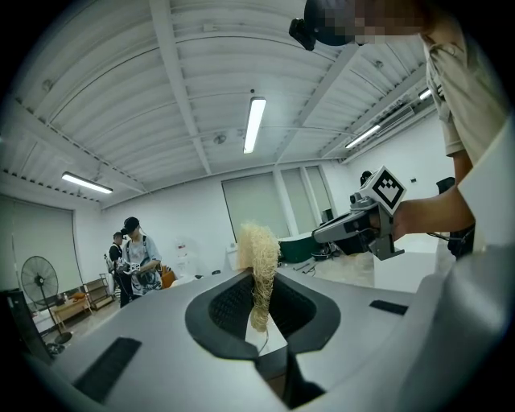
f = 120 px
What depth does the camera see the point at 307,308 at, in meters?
About 0.07 m.

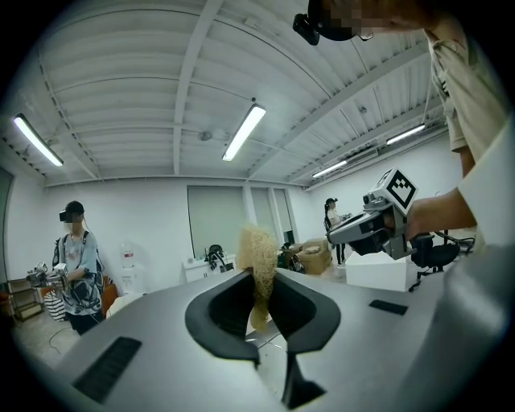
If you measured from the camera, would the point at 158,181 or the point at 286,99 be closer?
The point at 286,99.

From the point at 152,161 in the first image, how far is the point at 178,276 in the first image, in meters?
About 2.80 m.

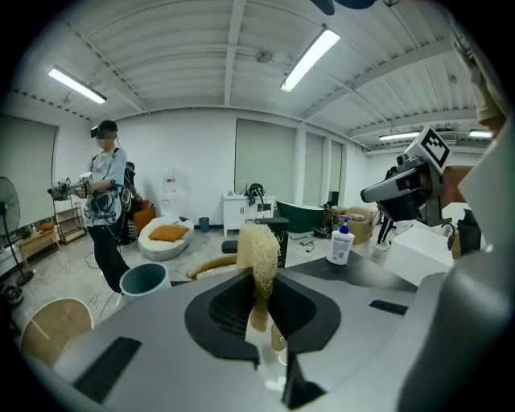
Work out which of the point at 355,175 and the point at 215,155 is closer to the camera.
The point at 215,155.

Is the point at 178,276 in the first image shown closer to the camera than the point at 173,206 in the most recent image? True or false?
False.

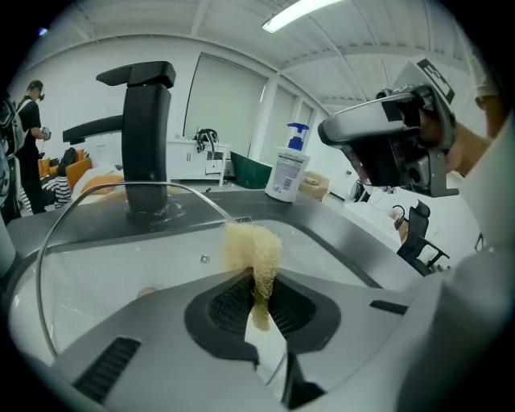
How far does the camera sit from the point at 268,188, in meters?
About 0.29 m.

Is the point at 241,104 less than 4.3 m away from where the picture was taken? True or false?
True.

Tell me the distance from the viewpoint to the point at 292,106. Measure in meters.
About 2.70 m.

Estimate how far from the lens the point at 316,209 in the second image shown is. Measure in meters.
About 5.12 m.

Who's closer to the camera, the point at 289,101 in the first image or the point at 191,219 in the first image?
The point at 289,101 in the first image.

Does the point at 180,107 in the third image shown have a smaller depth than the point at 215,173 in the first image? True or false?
True.

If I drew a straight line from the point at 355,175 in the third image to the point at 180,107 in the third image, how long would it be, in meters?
About 5.39 m.

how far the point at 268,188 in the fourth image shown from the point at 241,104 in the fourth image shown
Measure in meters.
About 2.90 m.

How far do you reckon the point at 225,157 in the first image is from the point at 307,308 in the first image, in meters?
About 3.11 m.

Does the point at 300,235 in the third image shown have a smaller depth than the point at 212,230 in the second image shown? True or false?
True.

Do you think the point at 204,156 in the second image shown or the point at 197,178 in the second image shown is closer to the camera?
The point at 204,156 in the second image shown.

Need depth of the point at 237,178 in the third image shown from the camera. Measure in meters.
About 2.73 m.

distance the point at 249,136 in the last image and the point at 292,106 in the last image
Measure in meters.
About 1.59 m.

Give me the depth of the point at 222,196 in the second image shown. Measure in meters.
About 3.26 m.

